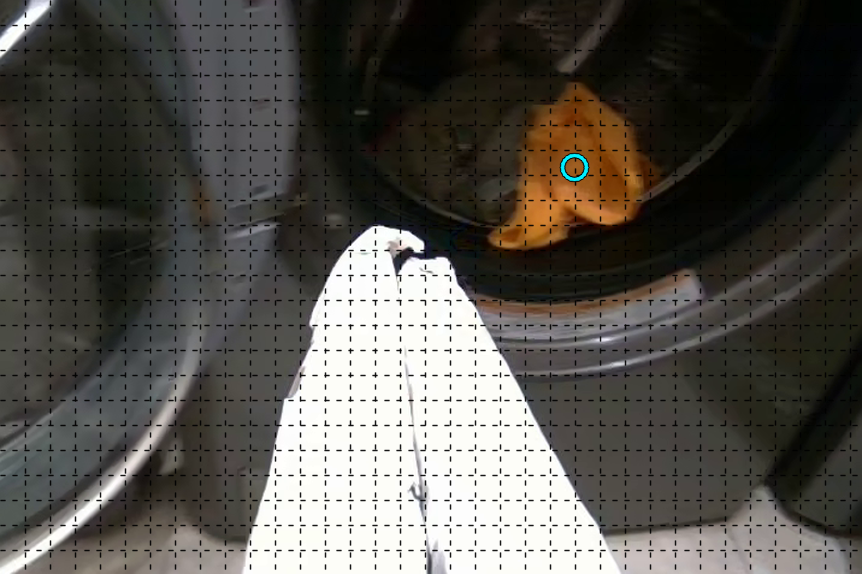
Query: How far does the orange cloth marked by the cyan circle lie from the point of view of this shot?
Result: about 745mm
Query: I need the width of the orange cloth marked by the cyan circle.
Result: about 122mm
